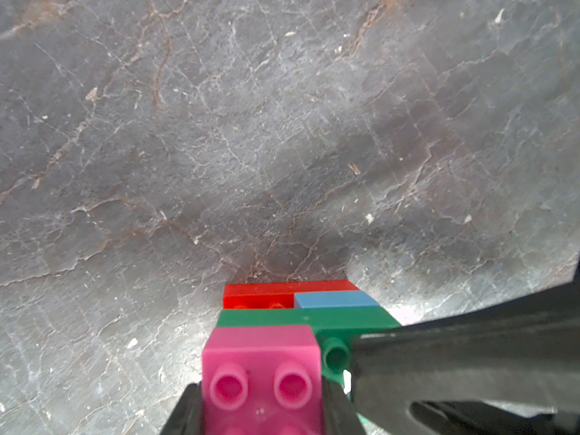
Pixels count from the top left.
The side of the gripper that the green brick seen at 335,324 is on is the right.
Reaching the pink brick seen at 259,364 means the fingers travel 0 mm right, 22 mm up and 4 mm back.
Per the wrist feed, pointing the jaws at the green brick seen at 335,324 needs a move up.
